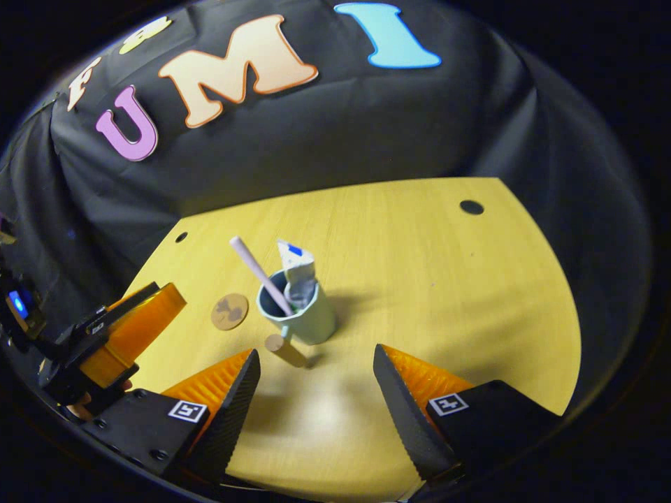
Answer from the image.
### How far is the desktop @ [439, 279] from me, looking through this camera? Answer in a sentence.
That's 32.9 cm.

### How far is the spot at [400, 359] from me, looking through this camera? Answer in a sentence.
That's 11.8 cm.

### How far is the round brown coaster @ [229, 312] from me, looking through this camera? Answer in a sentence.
That's 36.5 cm.

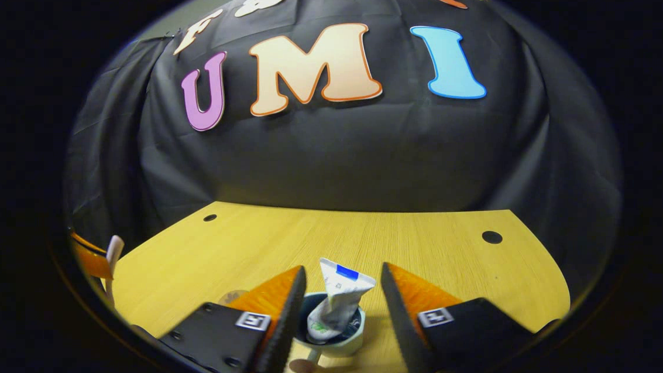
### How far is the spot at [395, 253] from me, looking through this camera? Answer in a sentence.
That's 34.2 cm.

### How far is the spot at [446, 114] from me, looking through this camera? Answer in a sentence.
That's 37.7 cm.

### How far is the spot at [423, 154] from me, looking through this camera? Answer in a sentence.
That's 43.4 cm.

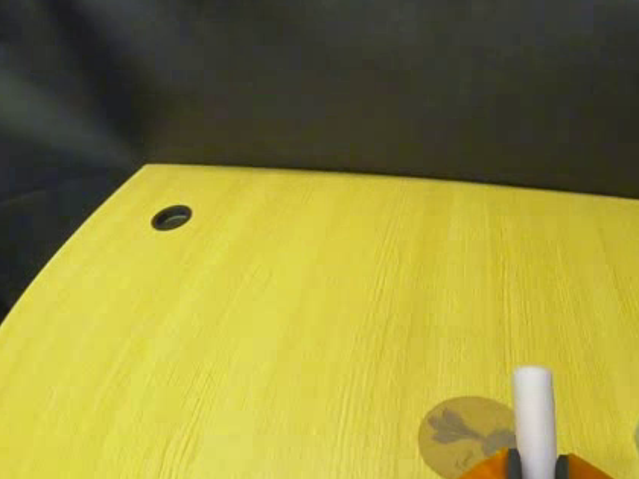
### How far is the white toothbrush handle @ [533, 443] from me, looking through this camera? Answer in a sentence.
That's 12.2 cm.

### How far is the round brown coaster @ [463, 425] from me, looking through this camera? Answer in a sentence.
That's 31.5 cm.

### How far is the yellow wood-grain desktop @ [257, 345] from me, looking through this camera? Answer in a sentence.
That's 41.4 cm.

